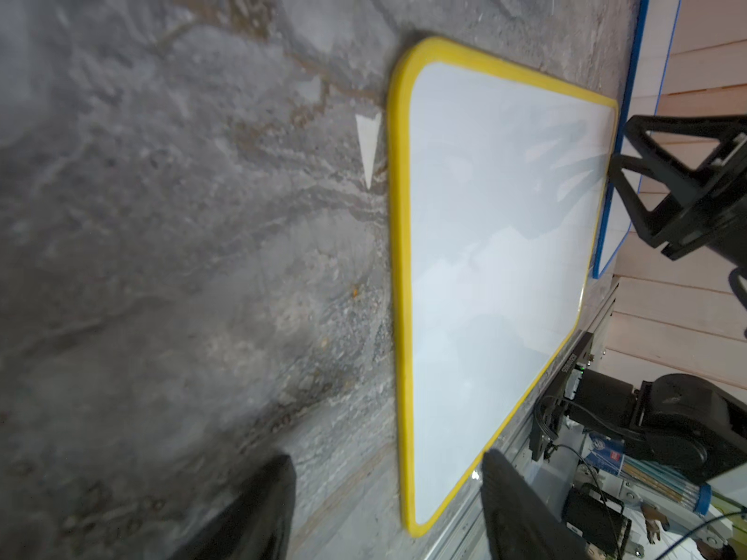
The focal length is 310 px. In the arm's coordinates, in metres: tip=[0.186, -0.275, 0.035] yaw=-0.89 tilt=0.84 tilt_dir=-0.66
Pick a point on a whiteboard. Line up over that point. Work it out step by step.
Whiteboard: at (504, 138)
Where the gripper would land: (341, 426)
Offset right in the image ≈ 0.100 m
Offset up in the image ≈ 0.094 m
Image right, in the arm's axes = (cos(yaw), sin(yaw)) = (cos(-0.89), sin(-0.89)) = (0.629, -0.777)
Image up, in the arm's axes = (-sin(yaw), cos(yaw)) = (0.777, 0.629)
Move = offset right × image right + offset up × image up = 0.100 × (0.629, -0.777) + 0.094 × (0.777, 0.629) = (0.136, -0.019) m
Goal = tip + move = (0.186, -0.275) + (0.136, -0.019) = (0.322, -0.294) m
Distance to move = √(0.136² + (-0.019)²) = 0.137 m
Already lined up (within 0.02 m)? 0.137 ≥ 0.02, so no
